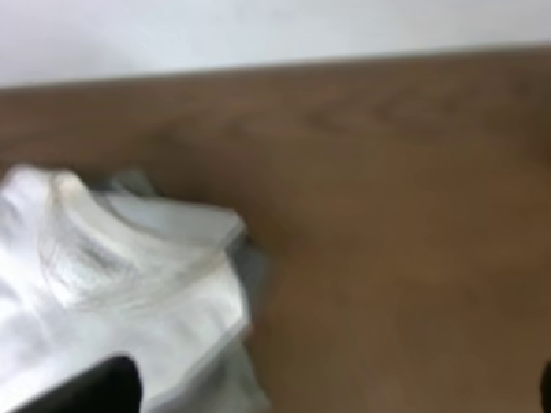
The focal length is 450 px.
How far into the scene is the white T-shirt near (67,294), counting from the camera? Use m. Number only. 0.36
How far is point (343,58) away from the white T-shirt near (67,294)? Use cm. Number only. 48
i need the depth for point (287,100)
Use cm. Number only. 61
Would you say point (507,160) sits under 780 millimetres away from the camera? Yep
